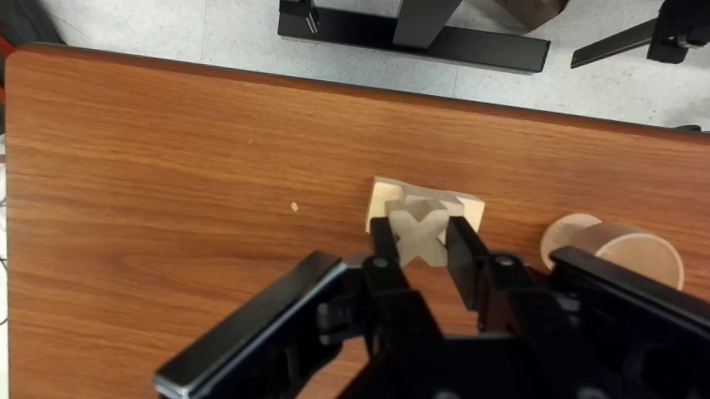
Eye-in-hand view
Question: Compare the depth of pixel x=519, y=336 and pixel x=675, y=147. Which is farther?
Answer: Pixel x=675, y=147.

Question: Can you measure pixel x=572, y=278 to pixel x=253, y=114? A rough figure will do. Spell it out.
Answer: Twenty centimetres.

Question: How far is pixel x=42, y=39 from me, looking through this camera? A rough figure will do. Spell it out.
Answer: Ninety-one centimetres.

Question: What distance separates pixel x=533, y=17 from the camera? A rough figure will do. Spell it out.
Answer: Eighty-five centimetres.

